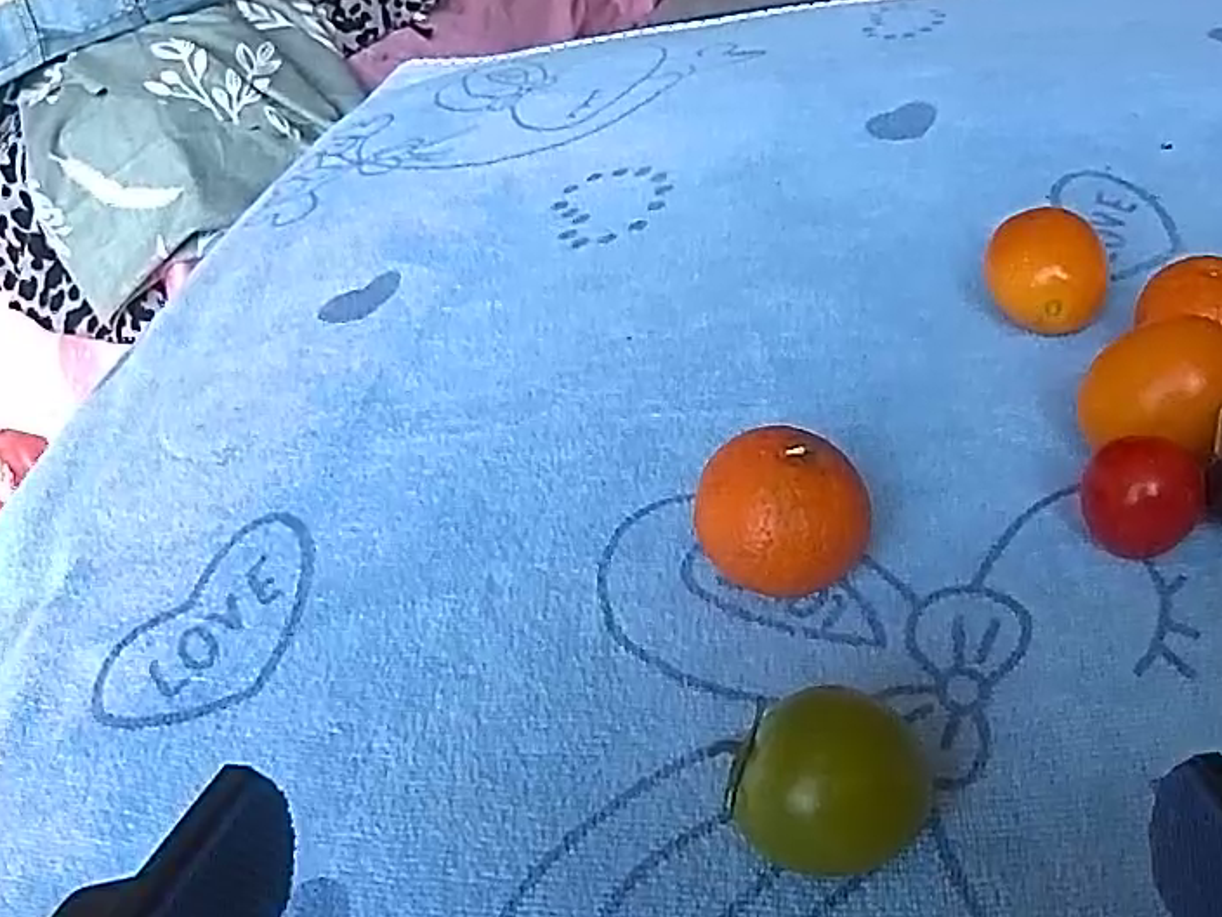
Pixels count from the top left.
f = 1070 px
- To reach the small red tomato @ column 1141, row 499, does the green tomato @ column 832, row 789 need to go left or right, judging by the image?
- Right.
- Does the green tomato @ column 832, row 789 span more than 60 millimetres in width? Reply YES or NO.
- NO.
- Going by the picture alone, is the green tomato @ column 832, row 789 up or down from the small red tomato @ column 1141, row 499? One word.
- Down.
